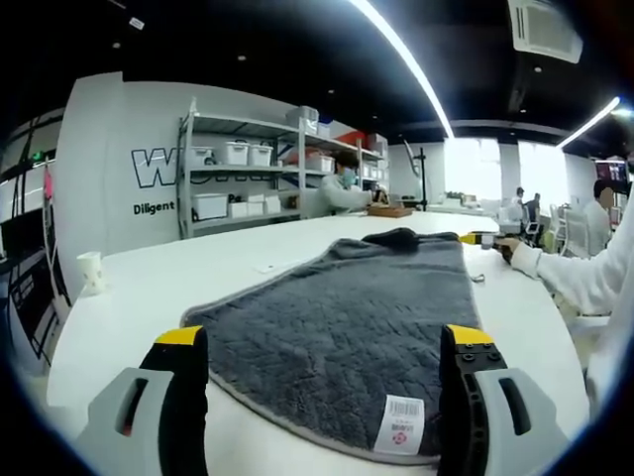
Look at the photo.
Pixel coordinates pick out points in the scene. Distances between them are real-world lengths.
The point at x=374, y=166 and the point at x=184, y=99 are 14ft apart.
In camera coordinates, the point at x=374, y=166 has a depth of 16ft.
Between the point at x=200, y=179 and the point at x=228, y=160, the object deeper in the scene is the point at x=200, y=179.
